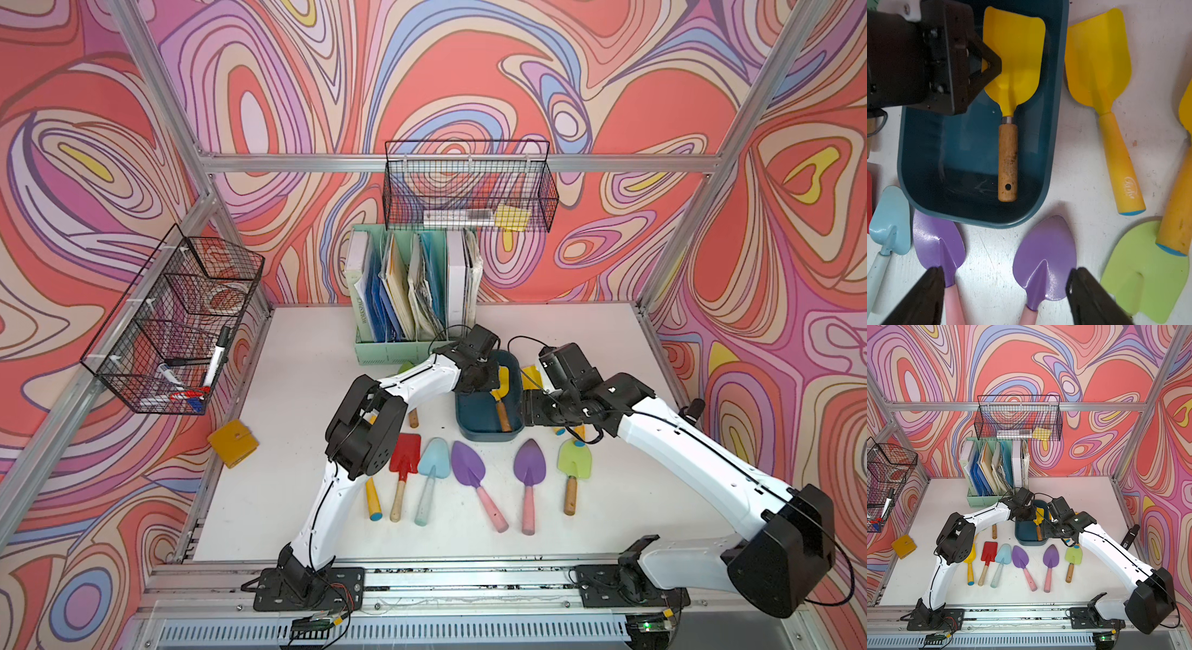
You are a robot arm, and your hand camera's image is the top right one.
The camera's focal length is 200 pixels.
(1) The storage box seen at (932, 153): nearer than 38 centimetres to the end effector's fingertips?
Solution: Yes
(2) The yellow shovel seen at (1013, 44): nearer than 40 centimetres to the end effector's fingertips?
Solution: Yes
